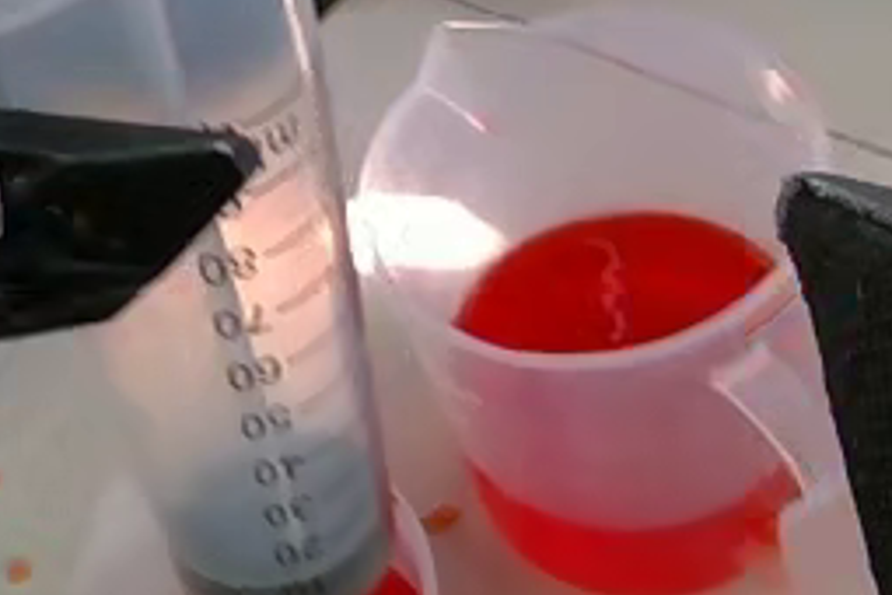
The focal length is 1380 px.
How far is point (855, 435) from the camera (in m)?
0.093
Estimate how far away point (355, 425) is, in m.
0.206
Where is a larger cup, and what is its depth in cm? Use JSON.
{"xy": [641, 474], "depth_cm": 27.8}
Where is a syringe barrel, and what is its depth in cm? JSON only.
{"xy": [239, 379], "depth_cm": 18.8}
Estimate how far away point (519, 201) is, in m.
0.330
